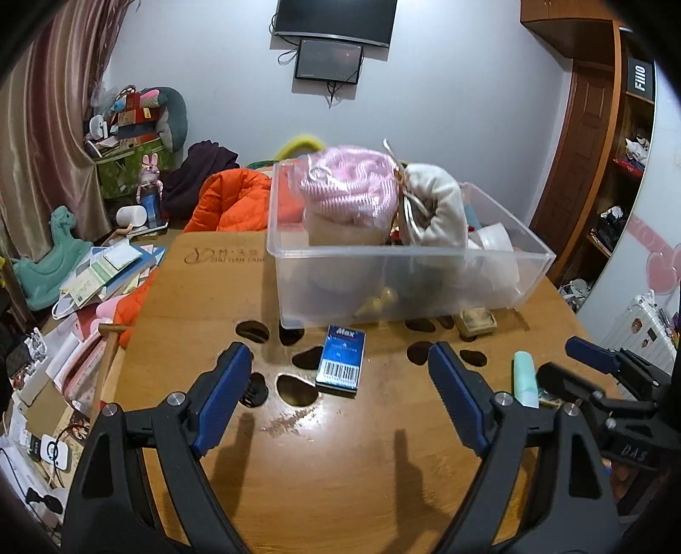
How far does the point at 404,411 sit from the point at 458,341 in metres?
0.084

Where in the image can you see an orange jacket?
(234, 201)

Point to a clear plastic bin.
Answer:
(409, 256)

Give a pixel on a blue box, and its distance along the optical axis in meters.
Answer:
(341, 360), 0.165 meters

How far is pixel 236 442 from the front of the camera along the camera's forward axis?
0.387 feet

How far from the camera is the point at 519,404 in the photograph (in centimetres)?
6.3

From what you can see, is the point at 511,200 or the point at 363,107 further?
the point at 511,200

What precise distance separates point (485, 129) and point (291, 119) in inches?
57.48

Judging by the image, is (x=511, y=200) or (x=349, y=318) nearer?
(x=349, y=318)

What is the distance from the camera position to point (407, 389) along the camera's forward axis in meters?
0.162

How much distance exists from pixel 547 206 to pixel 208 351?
2.652m

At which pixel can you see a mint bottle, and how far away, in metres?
(524, 378), 0.160 metres

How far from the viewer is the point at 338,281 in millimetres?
160

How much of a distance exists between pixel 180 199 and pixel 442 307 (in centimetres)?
91.8

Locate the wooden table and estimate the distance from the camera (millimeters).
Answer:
(341, 469), 117 millimeters

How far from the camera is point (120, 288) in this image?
19.27 inches

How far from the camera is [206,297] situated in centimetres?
19.6

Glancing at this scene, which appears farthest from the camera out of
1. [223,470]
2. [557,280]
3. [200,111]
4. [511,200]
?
[511,200]

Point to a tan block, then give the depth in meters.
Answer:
[475,321], 0.207 meters

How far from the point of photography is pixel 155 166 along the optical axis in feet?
2.652

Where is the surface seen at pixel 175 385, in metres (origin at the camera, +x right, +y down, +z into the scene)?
(-0.108, 0.072, 0.135)

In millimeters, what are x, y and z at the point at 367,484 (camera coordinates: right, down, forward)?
(15, 116, 111)

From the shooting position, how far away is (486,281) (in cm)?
19.4
